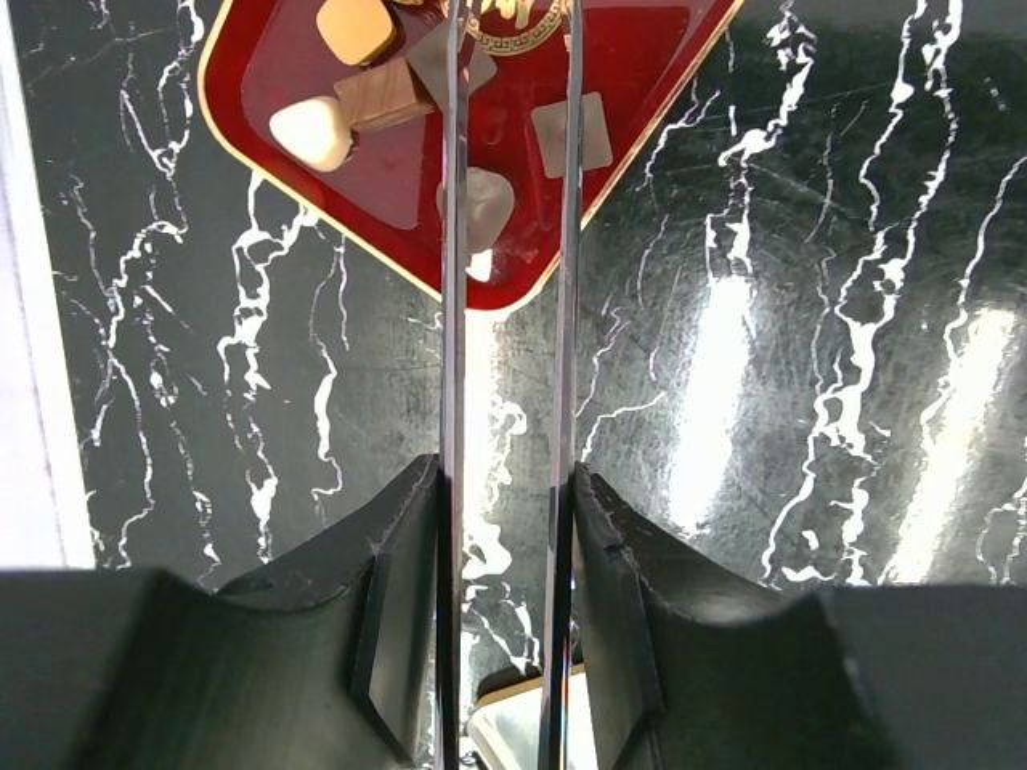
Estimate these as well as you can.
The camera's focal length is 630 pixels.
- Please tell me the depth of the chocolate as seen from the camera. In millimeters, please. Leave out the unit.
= 260
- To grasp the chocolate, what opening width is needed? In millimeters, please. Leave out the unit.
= 29
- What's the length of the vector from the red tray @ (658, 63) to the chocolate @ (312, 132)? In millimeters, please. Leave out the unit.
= 144
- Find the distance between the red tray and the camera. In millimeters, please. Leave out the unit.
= 246
